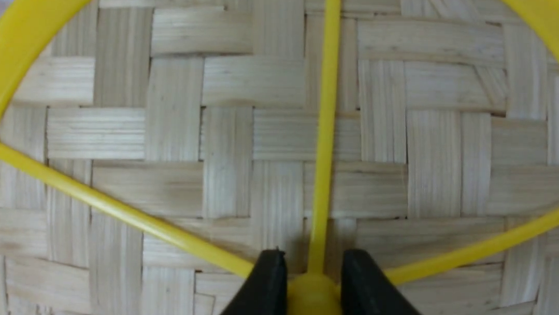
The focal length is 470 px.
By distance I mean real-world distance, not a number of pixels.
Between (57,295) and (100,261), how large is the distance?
0.057 ft

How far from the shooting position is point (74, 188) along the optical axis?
0.449 ft

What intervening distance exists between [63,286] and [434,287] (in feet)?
0.35

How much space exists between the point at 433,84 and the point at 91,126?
0.328 ft

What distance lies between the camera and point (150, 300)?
0.14 meters

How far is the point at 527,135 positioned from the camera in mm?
141

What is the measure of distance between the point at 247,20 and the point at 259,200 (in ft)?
0.17

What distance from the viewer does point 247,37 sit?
13.4 centimetres

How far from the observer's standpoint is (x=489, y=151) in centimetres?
13.7

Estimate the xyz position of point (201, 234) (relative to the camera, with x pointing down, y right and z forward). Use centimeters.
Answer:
(2.2, -2.2, 13.4)

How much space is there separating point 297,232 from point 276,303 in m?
0.04

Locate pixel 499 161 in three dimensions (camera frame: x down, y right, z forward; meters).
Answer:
(0.001, 0.066, 0.138)

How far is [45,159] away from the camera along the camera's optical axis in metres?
0.14

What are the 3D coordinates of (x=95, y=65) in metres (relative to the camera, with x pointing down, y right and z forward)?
(-0.027, -0.053, 0.139)

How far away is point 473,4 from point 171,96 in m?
0.10

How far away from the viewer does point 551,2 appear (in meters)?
0.15

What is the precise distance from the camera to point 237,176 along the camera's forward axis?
132 millimetres

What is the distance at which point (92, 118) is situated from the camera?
13.8 cm
